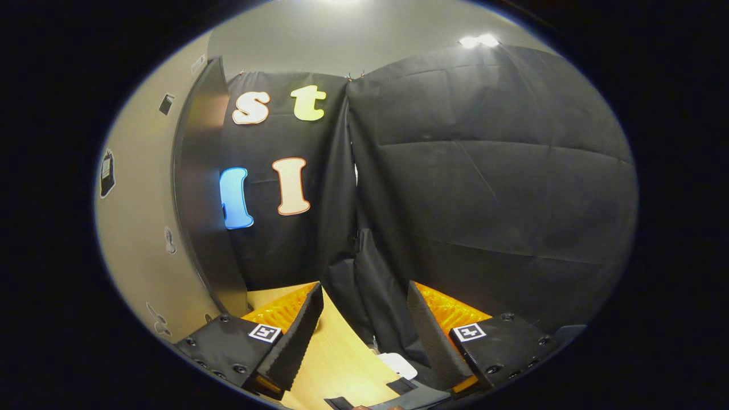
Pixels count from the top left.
Which of the two, point column 314, row 123 or point column 462, row 126, is further from the camera?

point column 314, row 123

camera to the booth curtain @ column 483, row 188 distance pls

44.0 centimetres

How much distance separates the camera from point column 501, row 211?

40.6 centimetres

Need to know how much deeper point column 253, row 286 is than point column 449, row 246.

19.5 centimetres

How far back from the lens is point column 318, row 232?

92.1 centimetres

how far the booth curtain @ column 483, row 188 from point column 253, row 286

109.4 centimetres

For this image, determine the depth of point column 467, row 244.

48.9 centimetres

Straight-line distance, point column 462, row 126 to point column 449, row 246?

43.7 centimetres

